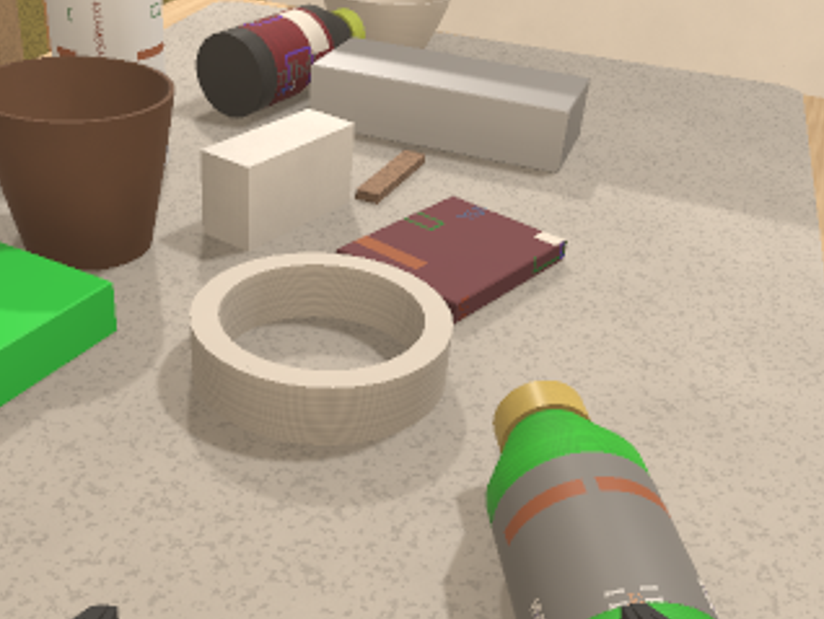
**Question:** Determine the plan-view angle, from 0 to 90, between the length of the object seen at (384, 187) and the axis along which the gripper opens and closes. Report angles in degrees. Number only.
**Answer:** 65

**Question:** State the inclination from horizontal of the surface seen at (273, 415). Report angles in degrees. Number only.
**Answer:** 90

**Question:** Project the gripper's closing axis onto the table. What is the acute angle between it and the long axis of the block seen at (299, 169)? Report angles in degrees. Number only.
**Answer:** 54

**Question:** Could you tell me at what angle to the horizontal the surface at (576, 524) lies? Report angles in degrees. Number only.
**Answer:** 26

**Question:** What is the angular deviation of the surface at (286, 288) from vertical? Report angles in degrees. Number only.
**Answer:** 0

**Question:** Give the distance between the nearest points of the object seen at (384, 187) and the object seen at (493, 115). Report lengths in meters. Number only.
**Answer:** 0.02

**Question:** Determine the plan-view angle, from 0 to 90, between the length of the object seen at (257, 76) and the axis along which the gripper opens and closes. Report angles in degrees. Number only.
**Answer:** 58

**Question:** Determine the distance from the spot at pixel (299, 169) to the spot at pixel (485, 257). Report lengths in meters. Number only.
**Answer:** 0.10

